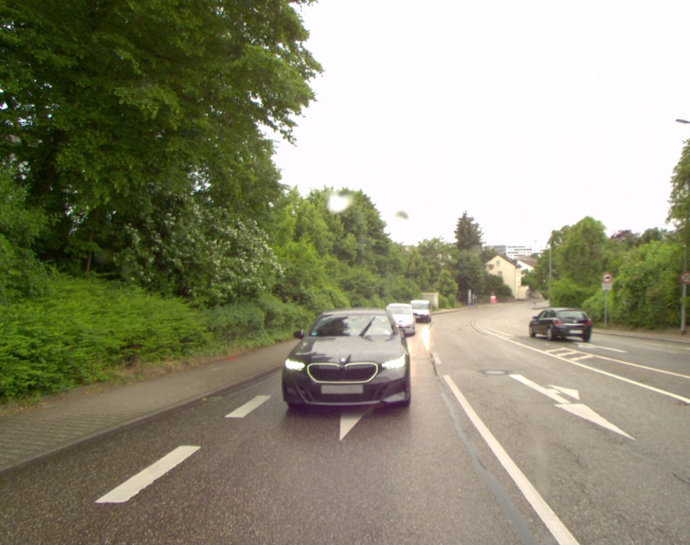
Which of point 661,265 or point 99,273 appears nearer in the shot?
point 99,273

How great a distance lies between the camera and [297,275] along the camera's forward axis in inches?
981

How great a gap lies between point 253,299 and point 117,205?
6.28 m

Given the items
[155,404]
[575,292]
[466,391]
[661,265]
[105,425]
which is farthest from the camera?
[575,292]

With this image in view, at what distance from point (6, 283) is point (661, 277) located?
28.7 meters

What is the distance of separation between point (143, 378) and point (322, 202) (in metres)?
39.8

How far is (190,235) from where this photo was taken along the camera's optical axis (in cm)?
1397

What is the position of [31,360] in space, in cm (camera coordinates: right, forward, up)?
(-440, 718, -128)

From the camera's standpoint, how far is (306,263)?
999 inches

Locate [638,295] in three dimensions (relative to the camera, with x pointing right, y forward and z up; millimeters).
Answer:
(16855, 25998, -1330)

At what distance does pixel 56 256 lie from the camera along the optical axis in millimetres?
13448

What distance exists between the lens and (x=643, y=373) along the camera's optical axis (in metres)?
10.5

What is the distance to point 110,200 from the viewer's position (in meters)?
11.4

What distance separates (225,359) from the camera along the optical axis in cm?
1279

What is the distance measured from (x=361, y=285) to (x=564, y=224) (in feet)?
155

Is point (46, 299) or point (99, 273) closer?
point (46, 299)

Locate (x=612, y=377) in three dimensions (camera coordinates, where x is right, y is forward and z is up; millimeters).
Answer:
(5904, 9895, -2308)

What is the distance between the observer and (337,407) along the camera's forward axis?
6.60 meters

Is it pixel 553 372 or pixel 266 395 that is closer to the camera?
pixel 266 395

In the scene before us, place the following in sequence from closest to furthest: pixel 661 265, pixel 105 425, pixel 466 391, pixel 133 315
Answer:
pixel 105 425 → pixel 466 391 → pixel 133 315 → pixel 661 265

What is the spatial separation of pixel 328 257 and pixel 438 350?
22602 mm

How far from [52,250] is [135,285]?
185 centimetres

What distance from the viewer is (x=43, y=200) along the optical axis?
1172cm
